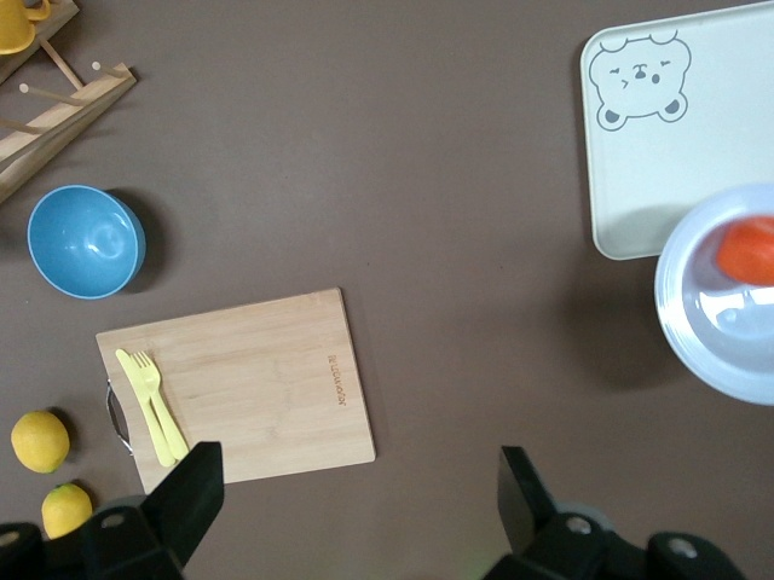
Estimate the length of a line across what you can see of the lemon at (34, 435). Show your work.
Actual size: about 7.6 cm
Endpoints: (19, 420), (61, 462)
Apparent size = sqrt((61 - 19)^2 + (462 - 420)^2) = 59 px
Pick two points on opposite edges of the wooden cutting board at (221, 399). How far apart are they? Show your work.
Actual size: about 32.5 cm
Endpoints: (124, 417), (357, 374)
Apparent size = sqrt((357 - 124)^2 + (417 - 374)^2) = 237 px
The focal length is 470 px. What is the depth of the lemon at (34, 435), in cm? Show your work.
Distance from the camera = focal length * actual size / apparent size = 470 * 7.6 / 59 = 60.5 cm
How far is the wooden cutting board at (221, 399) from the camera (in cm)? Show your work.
Distance from the camera = focal length * actual size / apparent size = 470 * 32.5 / 237 = 64.5 cm
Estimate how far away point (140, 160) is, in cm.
58.5
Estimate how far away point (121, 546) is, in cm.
9.9
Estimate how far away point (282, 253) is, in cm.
59.8
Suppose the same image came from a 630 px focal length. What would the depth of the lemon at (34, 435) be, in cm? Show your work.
Distance from the camera = focal length * actual size / apparent size = 630 * 7.6 / 59 = 81.2 cm
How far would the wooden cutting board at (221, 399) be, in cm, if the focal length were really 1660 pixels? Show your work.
Distance from the camera = focal length * actual size / apparent size = 1660 * 32.5 / 237 = 227.6 cm
